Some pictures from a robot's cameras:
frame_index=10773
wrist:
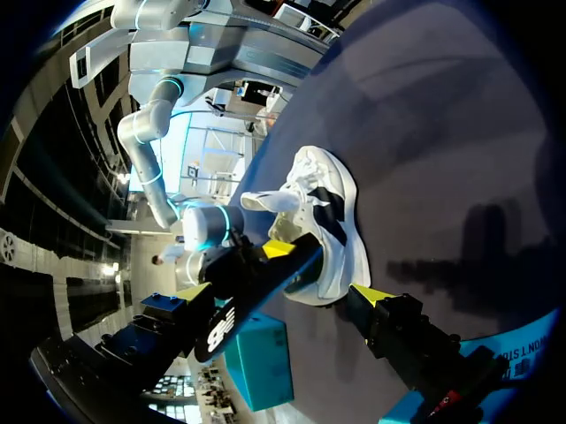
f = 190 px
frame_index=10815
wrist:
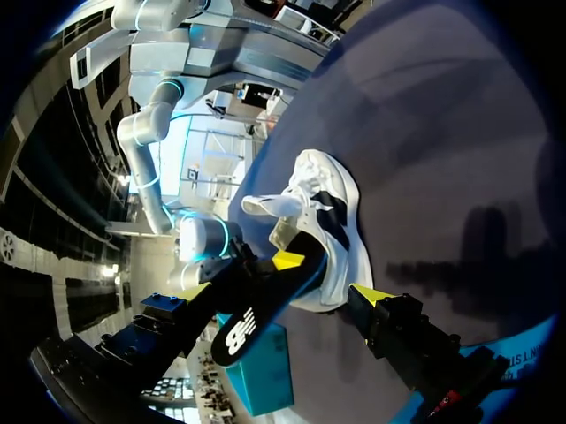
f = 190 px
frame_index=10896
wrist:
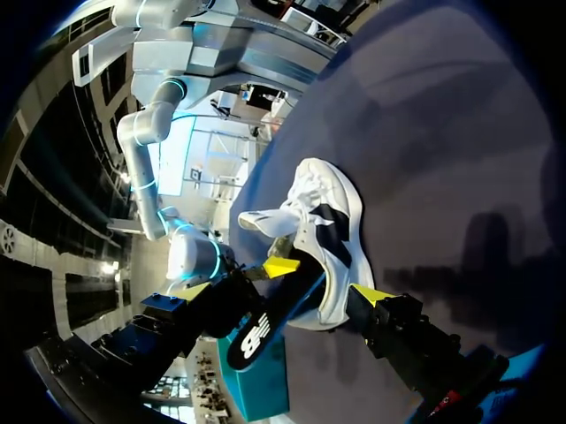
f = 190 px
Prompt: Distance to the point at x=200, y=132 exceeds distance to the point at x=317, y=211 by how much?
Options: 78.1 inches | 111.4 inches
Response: 111.4 inches

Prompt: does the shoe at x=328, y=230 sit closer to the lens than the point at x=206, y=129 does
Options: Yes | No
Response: Yes

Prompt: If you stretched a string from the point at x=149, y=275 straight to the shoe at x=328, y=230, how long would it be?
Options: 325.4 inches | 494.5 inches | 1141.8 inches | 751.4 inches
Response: 325.4 inches

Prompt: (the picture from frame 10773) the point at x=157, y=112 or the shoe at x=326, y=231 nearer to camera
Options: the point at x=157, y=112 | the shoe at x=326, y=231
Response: the shoe at x=326, y=231

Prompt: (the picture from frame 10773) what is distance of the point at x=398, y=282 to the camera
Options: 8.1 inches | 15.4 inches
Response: 8.1 inches

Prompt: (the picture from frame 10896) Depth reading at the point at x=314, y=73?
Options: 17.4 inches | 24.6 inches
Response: 24.6 inches

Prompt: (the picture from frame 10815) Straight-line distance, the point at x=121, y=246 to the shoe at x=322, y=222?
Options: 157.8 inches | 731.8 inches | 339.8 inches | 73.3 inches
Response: 339.8 inches

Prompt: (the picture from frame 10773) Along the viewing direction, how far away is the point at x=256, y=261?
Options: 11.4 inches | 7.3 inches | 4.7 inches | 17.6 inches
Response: 11.4 inches

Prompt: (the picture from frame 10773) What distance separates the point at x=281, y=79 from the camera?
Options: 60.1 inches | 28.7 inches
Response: 28.7 inches

